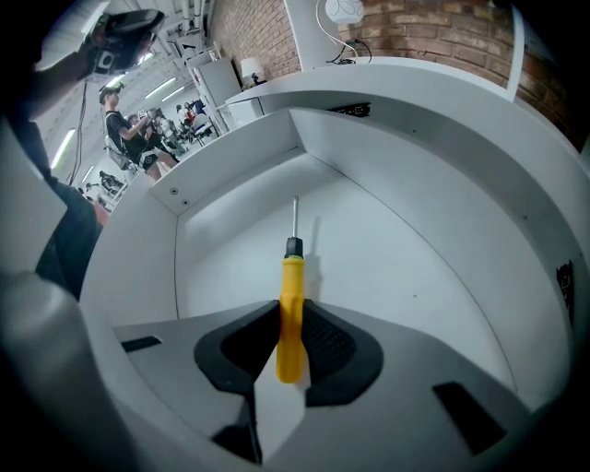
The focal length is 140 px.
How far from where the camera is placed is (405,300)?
9.5cm

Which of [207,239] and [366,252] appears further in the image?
[207,239]

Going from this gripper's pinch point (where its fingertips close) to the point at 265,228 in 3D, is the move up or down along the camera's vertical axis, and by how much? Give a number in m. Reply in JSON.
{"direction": "up", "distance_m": 0.062}

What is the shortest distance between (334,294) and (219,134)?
4.075 m

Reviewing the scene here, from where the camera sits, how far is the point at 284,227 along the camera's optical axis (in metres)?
0.162

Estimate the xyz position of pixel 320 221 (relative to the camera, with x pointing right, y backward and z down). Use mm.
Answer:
(27, -155, -16)

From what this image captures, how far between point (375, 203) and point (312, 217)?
0.078 metres

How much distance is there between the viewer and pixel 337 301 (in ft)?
0.361

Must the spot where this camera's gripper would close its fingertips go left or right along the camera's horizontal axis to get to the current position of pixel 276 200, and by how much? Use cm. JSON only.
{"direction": "left", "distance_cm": 2.1}

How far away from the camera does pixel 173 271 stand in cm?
16.3

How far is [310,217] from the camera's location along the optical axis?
16.1 centimetres

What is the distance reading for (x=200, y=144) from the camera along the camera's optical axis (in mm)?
2850

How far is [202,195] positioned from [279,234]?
0.649ft

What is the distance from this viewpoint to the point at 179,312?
0.131 m

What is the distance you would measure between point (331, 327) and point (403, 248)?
4.16 inches

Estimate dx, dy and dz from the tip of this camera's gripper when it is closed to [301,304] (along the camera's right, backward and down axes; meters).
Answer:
(0.011, 0.005, 0.001)

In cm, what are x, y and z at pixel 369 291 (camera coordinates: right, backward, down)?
(6.3, -10.8, 4.9)

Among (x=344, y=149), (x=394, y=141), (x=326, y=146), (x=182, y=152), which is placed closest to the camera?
(x=394, y=141)

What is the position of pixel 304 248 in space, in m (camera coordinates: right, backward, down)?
(0.008, -0.142, 0.013)

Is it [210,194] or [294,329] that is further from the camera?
[210,194]

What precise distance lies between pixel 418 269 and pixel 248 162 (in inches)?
11.77

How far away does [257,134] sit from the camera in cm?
20.7

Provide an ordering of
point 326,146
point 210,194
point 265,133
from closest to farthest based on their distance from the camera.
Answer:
point 326,146, point 265,133, point 210,194

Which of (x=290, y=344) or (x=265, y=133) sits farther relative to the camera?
(x=265, y=133)

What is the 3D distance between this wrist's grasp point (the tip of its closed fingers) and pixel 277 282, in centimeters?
2.7

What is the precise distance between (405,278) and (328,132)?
0.633 feet

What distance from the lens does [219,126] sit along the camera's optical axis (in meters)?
2.353
